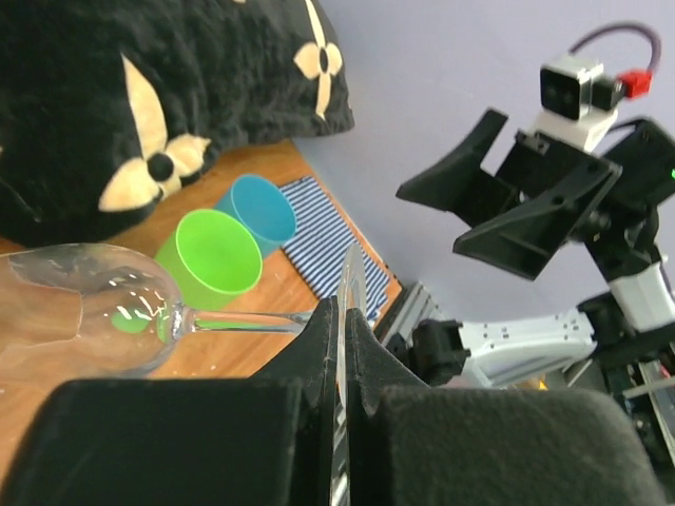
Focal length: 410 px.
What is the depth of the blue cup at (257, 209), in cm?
43.1
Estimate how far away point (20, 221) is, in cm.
34.4
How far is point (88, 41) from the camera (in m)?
0.33
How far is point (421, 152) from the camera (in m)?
0.85
